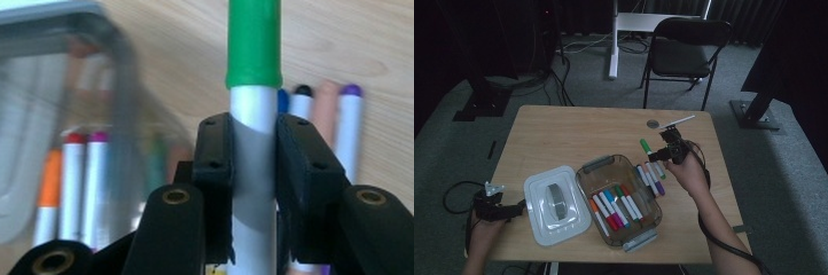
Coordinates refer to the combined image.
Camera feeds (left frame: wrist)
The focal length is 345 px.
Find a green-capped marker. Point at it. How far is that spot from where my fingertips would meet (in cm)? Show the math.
Where the fingertips would meet: at (246, 147), depth ≈ 11.2 cm
Green-capped marker: at (251, 34), depth ≈ 9.8 cm
Ahead = object depth - fingertip depth = 9.8 - 11.2 = -1.4 cm
Right of the fingertips ≈ 0.1 cm
Down from the fingertips ≈ -3.3 cm
Total distance = √(ahead² + right² + down²) = √((-1.4)² + 0.1² + (-3.3)²) = 3.6 cm
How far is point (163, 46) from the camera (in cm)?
29.9
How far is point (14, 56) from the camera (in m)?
0.200
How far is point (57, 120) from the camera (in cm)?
30.4
